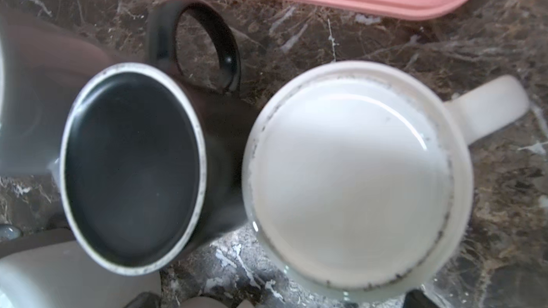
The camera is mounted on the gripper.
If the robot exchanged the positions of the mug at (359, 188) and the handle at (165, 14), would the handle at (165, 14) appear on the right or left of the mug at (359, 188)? right
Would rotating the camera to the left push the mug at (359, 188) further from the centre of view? yes
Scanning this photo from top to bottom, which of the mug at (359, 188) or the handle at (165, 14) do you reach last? the mug
